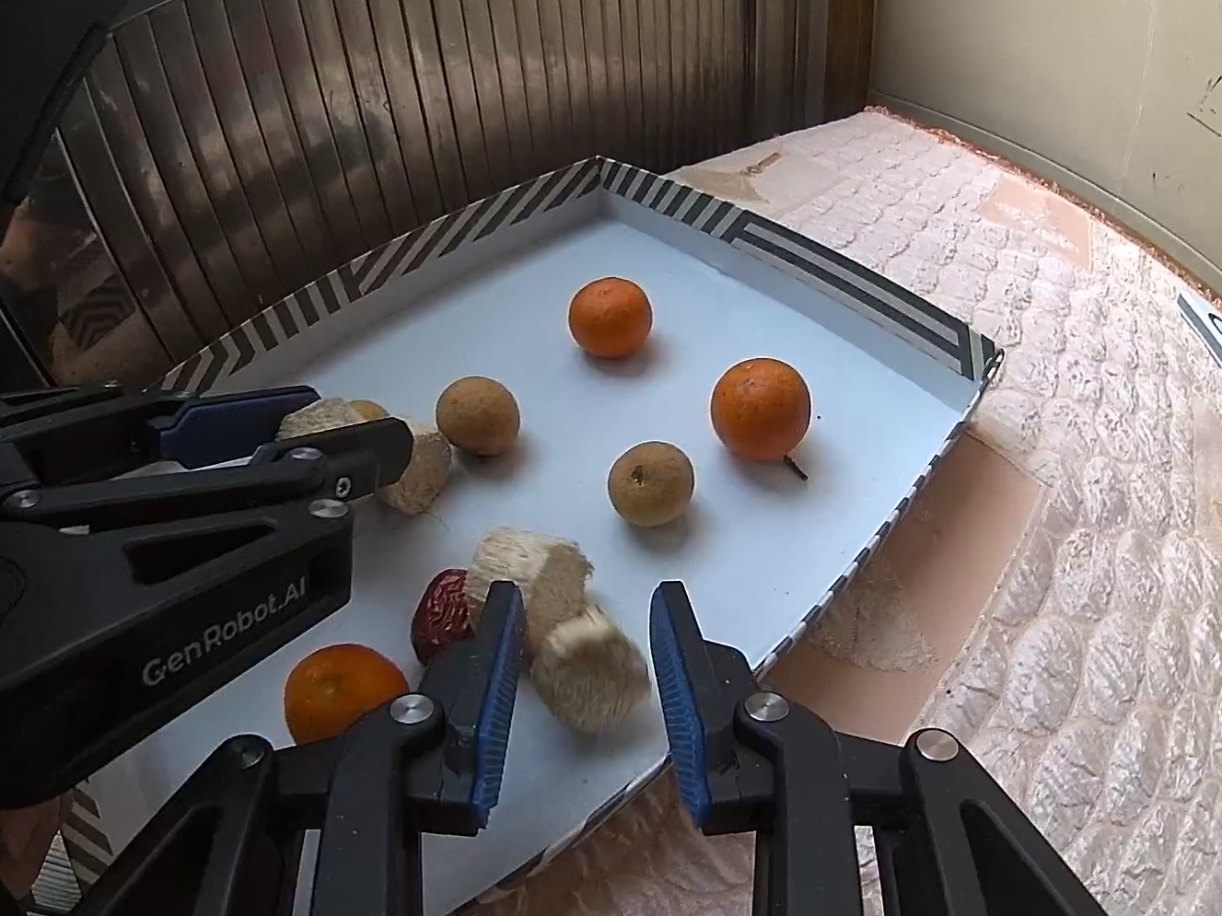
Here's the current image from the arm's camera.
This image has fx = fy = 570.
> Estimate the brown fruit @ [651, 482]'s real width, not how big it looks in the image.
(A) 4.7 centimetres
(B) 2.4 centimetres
B
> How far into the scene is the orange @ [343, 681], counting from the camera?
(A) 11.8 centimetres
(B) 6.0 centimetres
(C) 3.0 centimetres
A
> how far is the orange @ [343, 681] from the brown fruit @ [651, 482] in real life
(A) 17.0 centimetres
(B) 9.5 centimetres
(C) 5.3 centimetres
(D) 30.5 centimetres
B
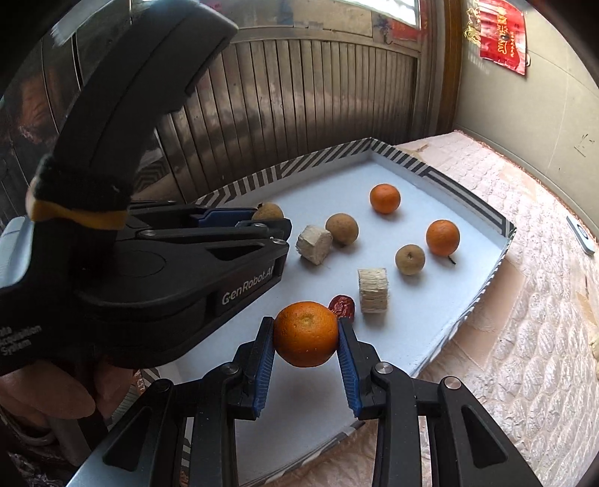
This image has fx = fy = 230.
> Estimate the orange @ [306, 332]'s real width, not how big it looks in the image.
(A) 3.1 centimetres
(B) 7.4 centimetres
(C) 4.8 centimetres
A
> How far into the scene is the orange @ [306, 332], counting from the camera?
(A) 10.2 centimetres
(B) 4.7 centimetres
A
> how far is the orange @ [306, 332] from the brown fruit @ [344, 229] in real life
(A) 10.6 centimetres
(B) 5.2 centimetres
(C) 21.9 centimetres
A
